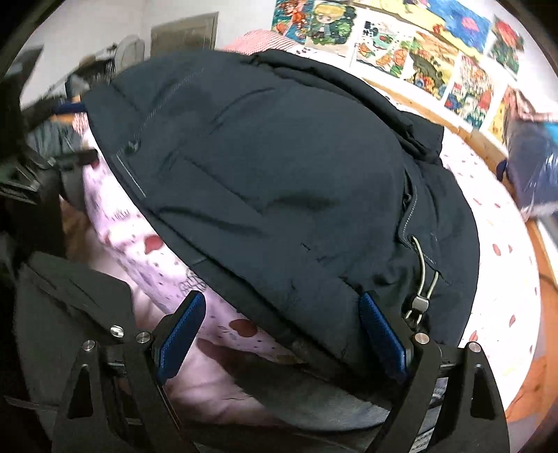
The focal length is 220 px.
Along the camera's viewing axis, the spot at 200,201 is 0.123 m out.
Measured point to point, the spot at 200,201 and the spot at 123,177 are 0.082 m apart.
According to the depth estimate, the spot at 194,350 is 0.241 m from the camera.
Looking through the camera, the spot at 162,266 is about 0.149 m away.
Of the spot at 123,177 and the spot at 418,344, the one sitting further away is the spot at 123,177.
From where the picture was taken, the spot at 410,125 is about 0.247 m away.
